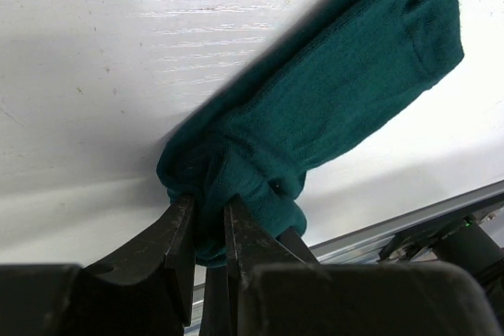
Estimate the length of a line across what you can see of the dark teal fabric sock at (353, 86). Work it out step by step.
Actual span ~ 12.2 cm
Endpoints: (199, 215), (457, 0)
Span in the image = sqrt((457 - 199)**2 + (215 - 0)**2) = 336 px
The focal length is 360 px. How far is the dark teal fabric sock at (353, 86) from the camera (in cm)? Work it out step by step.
Depth = focal length * actual span / span in the image = 360 * 12.2 / 336 = 13.1 cm
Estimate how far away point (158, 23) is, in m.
0.102
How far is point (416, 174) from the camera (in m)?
0.282
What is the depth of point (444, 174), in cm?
30.7
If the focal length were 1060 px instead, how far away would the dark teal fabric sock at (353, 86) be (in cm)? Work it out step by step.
Depth = focal length * actual span / span in the image = 1060 * 12.2 / 336 = 38.5 cm
